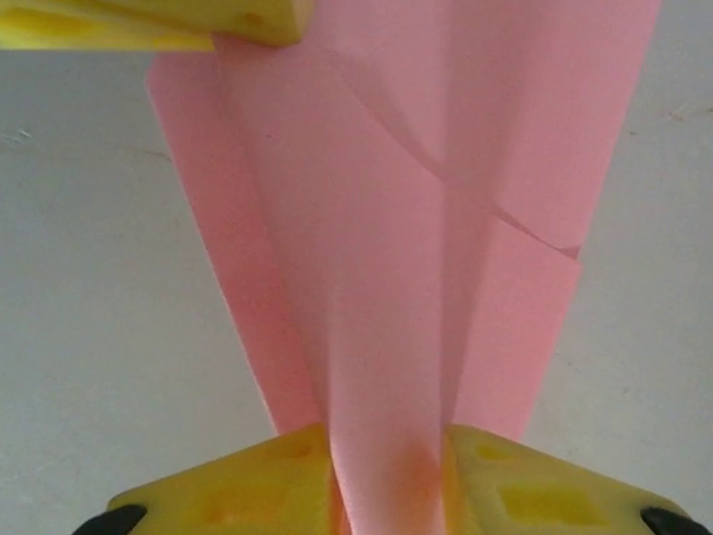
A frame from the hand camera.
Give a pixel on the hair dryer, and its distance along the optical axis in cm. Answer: No hair dryer visible
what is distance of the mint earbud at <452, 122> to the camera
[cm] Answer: Not visible
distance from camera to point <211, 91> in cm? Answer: 10.8
